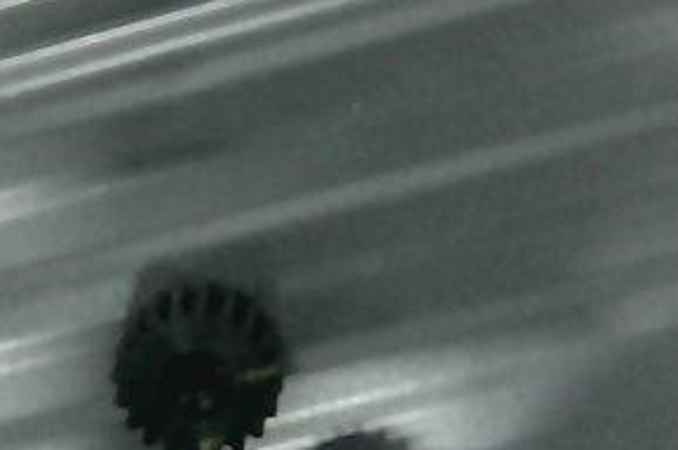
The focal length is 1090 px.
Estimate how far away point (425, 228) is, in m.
0.14
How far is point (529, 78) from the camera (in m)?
0.14
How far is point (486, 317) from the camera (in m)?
0.14
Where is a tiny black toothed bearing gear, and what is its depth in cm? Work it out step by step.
Pixel: (198, 373)
Endpoints: (113, 370), (282, 370)
Apparent span = 282 − 113 = 169 px
Real span ≈ 2.1 cm
Distance from the camera = focal length × real span / apparent span = 1090 × 2.1 / 169 = 13.5 cm
